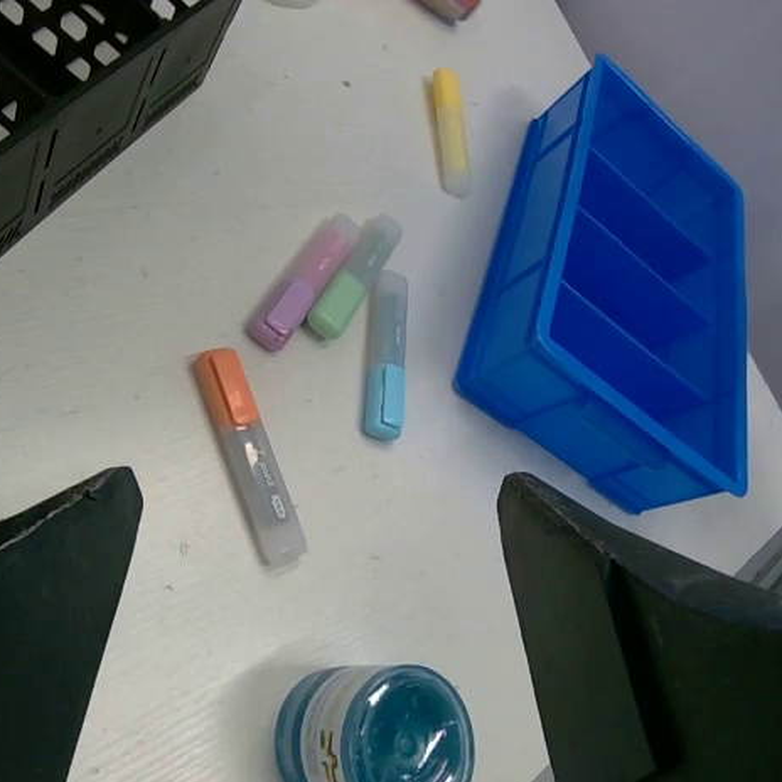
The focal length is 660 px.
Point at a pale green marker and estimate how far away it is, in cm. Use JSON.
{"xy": [336, 307], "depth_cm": 40.0}
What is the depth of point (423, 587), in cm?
38.6
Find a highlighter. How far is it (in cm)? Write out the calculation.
Pixel: (219, 371)
Endpoints: (211, 352), (288, 562)
Size in pixels = √((288 − 211)² + (562 − 352)²) = 224 px
Physical size ≈ 11.7 cm
Depth = focal length × physical size / size in pixels = 660 × 11.7 / 224 = 34.5 cm
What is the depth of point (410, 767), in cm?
26.3
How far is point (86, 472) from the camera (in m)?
0.310
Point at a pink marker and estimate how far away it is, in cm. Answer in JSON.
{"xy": [324, 253], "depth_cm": 41.5}
